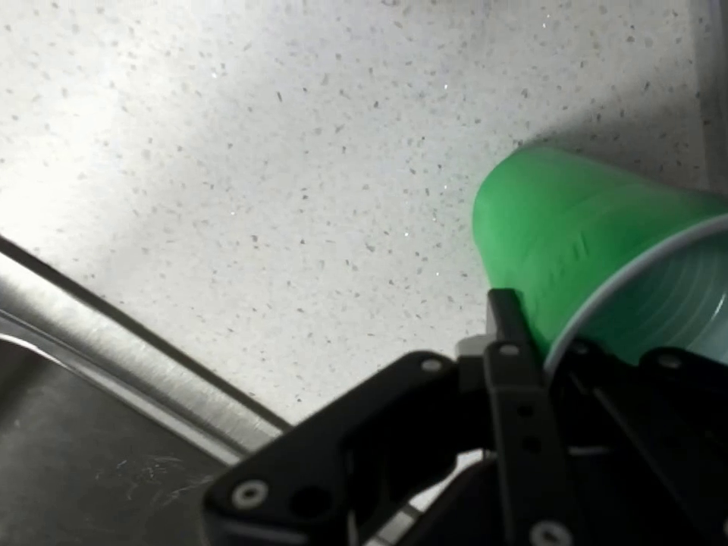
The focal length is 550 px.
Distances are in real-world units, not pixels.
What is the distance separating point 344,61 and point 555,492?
18.9cm

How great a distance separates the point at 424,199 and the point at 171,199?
112 mm

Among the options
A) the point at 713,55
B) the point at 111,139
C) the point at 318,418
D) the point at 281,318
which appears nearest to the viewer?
the point at 318,418

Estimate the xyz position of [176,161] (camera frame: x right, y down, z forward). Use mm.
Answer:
(-80, -48, 244)

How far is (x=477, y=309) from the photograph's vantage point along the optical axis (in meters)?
0.267

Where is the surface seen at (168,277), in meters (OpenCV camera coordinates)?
(-0.091, 0.002, 0.269)

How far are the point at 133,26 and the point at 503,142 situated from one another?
0.153 m

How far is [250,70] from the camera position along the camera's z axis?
0.226 meters

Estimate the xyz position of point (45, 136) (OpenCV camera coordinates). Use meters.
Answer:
(-0.132, -0.057, 0.243)

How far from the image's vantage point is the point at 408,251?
0.256 metres

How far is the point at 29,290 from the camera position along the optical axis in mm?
276

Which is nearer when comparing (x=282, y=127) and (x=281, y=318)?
(x=282, y=127)

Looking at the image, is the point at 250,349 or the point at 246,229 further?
the point at 250,349

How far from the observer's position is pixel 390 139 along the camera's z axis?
0.234 m

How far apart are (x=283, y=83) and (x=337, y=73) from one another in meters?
0.022

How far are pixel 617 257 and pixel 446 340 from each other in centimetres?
16.2

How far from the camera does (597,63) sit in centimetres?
21.5

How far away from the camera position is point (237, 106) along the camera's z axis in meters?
0.232

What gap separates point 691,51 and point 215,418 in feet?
0.934

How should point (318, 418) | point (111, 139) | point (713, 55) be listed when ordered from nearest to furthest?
1. point (318, 418)
2. point (713, 55)
3. point (111, 139)

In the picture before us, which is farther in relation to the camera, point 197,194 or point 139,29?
point 197,194

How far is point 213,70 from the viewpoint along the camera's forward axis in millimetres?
227

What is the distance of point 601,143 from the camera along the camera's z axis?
0.751 ft
